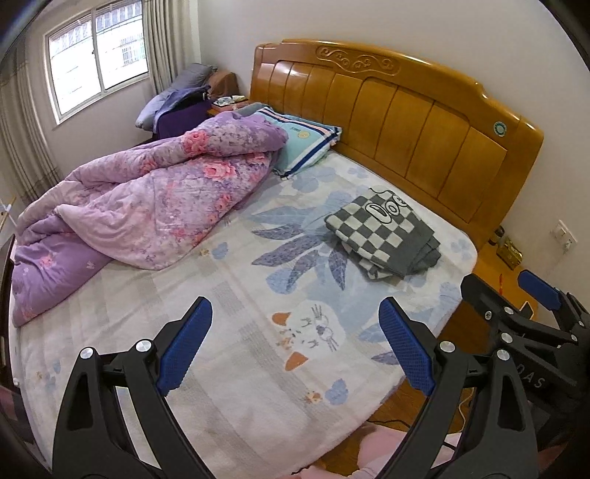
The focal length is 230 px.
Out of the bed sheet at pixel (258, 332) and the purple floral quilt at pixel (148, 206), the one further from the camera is the purple floral quilt.
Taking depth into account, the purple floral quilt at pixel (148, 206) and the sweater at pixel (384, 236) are 83.6 cm apart.
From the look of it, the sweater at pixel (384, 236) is 70.0 cm from the camera.
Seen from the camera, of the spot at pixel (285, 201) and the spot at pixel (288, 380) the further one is the spot at pixel (285, 201).
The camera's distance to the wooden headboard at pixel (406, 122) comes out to 76.2 cm.
